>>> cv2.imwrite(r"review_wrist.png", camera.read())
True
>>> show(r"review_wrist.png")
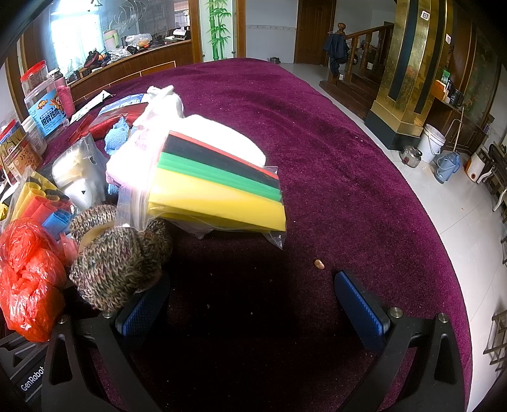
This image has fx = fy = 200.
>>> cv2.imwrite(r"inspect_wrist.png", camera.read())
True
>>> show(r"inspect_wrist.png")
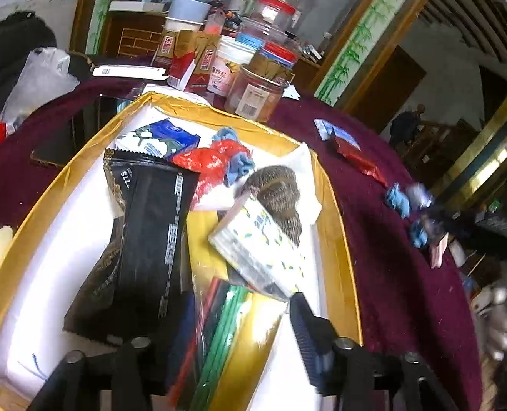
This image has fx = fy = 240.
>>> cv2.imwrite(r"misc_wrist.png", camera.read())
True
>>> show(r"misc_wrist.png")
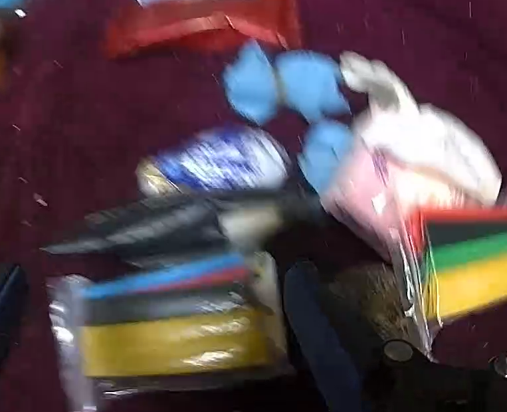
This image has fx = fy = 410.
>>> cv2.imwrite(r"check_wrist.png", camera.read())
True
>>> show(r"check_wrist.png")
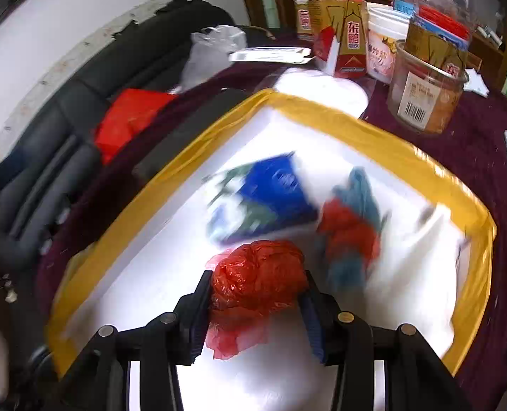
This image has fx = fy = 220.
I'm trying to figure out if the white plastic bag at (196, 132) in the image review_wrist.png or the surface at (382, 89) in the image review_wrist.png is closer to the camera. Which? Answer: The white plastic bag at (196, 132) in the image review_wrist.png is closer to the camera.
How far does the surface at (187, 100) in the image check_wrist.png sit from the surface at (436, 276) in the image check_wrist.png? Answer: 318 millimetres
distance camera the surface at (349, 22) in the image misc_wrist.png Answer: About 328 millimetres.
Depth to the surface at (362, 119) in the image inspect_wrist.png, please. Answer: That's 4411 millimetres.
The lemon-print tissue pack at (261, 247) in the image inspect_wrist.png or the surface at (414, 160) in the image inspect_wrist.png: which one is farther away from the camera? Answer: the surface at (414, 160) in the image inspect_wrist.png
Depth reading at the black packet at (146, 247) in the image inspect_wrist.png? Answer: About 124 millimetres from the camera.
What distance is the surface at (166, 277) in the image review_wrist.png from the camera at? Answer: 98 millimetres.
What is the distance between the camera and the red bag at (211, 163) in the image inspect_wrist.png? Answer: Around 199 millimetres.
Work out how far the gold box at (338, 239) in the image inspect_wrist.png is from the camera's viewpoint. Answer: I'd say 204 millimetres.
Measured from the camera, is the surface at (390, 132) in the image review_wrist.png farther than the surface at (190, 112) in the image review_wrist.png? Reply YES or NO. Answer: YES
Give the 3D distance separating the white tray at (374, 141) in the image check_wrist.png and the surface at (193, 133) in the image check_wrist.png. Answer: The distance is about 175 millimetres.
